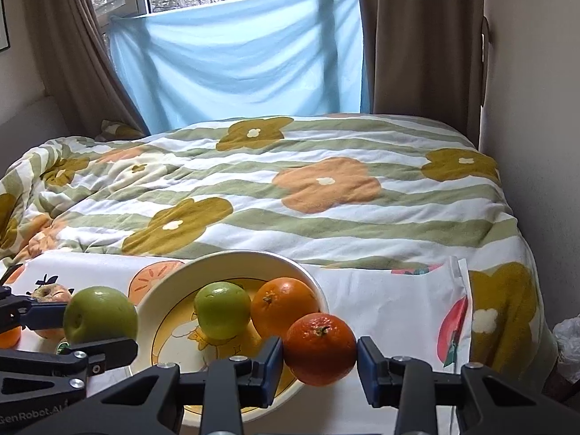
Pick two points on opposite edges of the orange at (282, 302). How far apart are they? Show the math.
Actual size ~ 5.8 cm
Edges: (253, 324), (307, 285)
Size in pixels = sqrt((307 - 253)**2 + (324 - 285)**2) = 67 px
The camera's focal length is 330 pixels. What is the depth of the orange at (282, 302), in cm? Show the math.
Distance = focal length * actual size / size in pixels = 330 * 5.8 / 67 = 28.6 cm
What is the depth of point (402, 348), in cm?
29.3
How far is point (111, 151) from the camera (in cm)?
119.6
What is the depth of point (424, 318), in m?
0.31
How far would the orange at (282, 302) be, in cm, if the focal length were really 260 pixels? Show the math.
Distance = focal length * actual size / size in pixels = 260 * 5.8 / 67 = 22.5 cm
